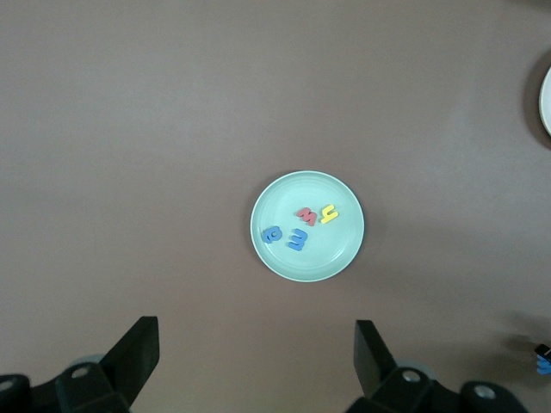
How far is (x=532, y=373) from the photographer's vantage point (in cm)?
64.5

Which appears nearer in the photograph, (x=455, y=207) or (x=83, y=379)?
(x=83, y=379)

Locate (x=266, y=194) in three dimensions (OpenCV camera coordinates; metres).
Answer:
(-0.021, -0.027, 0.588)

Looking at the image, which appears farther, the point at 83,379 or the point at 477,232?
the point at 477,232

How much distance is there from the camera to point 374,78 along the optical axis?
0.57 m

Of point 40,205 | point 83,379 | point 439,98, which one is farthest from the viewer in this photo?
point 40,205

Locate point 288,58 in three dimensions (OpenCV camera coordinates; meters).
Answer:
(0.018, -0.261, 0.572)

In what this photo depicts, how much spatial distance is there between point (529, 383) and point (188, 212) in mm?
737

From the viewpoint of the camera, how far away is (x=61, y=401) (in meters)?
0.09

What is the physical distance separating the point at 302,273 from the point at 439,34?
474mm

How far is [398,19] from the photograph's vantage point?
1.832 feet

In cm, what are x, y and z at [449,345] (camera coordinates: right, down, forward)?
(33.2, 26.2, 64.0)

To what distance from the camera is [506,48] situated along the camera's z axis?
56.1cm

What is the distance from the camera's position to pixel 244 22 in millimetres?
566

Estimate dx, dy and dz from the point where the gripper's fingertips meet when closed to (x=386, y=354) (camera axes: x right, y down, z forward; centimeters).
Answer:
(4.9, -1.0, -4.5)

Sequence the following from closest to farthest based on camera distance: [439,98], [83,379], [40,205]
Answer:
[83,379], [439,98], [40,205]

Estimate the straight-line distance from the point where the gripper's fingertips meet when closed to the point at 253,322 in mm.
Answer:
505

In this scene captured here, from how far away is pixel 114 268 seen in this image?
63.6 centimetres

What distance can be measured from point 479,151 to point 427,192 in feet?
0.37

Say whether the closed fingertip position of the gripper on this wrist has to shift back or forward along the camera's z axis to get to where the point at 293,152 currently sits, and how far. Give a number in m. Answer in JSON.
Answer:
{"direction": "forward", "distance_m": 0.431}

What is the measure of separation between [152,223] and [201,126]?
0.20 m

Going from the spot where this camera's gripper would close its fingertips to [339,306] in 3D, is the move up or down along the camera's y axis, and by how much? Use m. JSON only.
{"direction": "down", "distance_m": 0.121}

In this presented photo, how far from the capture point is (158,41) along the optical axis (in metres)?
0.57

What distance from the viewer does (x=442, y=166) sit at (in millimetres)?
591

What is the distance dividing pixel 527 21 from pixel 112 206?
2.590 ft

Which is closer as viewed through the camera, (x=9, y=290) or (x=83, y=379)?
(x=83, y=379)

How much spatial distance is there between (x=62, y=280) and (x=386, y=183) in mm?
642
